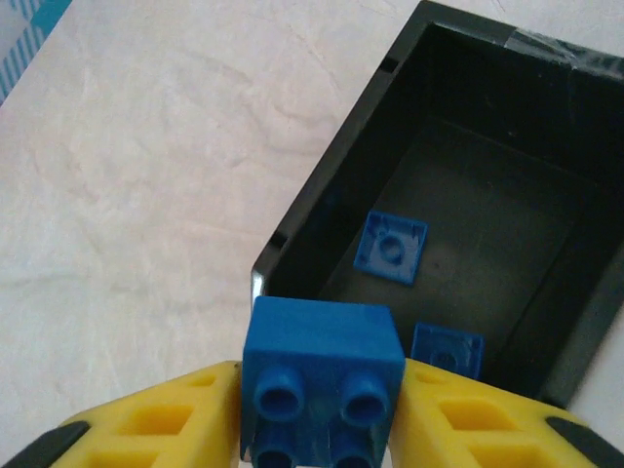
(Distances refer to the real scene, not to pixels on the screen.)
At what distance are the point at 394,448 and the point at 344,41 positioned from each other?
0.847 feet

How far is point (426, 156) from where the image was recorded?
0.753ft

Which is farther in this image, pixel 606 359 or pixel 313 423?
pixel 606 359

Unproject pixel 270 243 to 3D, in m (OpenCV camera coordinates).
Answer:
(-0.016, 0.003, 0.163)

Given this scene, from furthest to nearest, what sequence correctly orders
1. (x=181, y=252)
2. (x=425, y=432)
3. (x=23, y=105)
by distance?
(x=23, y=105) → (x=181, y=252) → (x=425, y=432)

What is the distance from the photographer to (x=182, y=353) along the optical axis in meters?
0.25

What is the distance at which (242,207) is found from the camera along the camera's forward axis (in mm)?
261

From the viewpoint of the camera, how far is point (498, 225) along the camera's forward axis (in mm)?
210

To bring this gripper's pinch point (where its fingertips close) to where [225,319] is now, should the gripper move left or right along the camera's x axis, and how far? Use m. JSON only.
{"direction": "left", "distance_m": 0.054}

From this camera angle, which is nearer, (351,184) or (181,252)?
(351,184)

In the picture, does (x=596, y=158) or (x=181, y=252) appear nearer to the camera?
(x=596, y=158)

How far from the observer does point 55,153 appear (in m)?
0.32

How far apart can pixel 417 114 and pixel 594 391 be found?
0.540ft

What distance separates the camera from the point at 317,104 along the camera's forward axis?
261mm

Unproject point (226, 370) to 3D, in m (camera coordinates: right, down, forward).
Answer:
(-0.018, 0.029, 0.083)

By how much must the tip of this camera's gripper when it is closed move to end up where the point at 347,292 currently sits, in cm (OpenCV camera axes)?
(2.2, -0.1, 13.2)

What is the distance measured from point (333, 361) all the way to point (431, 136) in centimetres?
19.2

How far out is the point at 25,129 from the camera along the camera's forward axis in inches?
13.44

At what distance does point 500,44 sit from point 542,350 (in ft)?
0.40

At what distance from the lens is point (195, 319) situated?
253 millimetres

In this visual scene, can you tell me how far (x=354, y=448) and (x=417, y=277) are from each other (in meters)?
0.15

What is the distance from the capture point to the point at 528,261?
0.20 metres

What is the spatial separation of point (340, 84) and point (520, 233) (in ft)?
0.48

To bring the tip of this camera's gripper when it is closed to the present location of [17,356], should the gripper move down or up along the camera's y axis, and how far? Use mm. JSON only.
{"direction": "down", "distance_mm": 57}

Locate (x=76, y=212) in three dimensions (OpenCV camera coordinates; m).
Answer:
(-0.184, -0.019, 0.303)

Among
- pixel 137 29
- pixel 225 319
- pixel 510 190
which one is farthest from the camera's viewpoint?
pixel 137 29

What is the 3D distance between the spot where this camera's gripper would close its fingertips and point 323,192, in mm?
87
